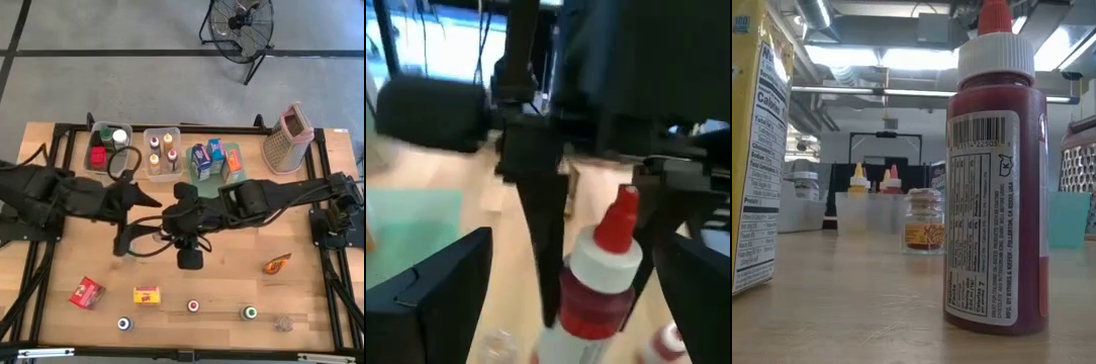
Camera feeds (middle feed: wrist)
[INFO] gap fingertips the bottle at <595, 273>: 2.3 cm
